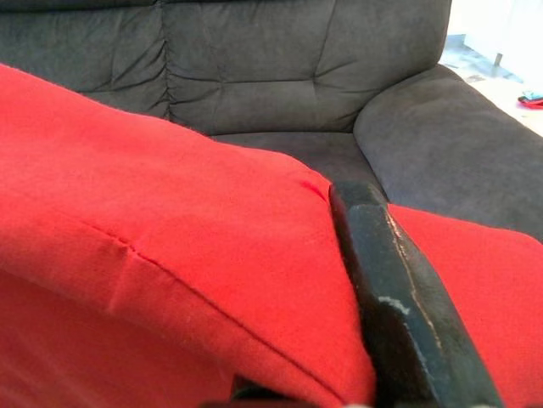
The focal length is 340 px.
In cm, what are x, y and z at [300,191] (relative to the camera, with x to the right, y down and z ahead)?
(0.7, -0.1, 7.9)

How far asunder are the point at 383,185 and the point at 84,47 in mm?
807

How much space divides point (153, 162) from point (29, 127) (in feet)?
0.12

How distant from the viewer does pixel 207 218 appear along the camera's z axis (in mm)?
64

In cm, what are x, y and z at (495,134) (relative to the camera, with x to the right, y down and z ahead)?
(38.8, -10.9, 59.0)

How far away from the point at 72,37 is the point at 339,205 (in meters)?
1.03

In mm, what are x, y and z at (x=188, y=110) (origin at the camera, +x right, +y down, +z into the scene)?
(-223, -236, 925)

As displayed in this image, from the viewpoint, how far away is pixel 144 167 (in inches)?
3.01

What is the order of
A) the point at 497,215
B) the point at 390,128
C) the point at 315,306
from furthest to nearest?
the point at 390,128, the point at 497,215, the point at 315,306

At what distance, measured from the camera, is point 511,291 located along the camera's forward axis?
8.3 centimetres

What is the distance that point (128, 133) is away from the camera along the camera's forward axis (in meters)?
0.09

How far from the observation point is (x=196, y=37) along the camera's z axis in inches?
33.73

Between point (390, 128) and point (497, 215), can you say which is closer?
point (497, 215)

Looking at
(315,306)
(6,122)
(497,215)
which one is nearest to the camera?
(315,306)

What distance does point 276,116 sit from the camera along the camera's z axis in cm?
89.2

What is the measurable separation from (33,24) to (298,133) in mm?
720

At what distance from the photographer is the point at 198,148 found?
3.49 inches

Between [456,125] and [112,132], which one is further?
[456,125]

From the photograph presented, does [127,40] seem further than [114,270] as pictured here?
Yes

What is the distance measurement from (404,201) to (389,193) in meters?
0.05

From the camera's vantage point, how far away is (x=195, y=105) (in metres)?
0.92

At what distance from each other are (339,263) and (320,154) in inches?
29.42

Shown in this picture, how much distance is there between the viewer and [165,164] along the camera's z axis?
0.08 m
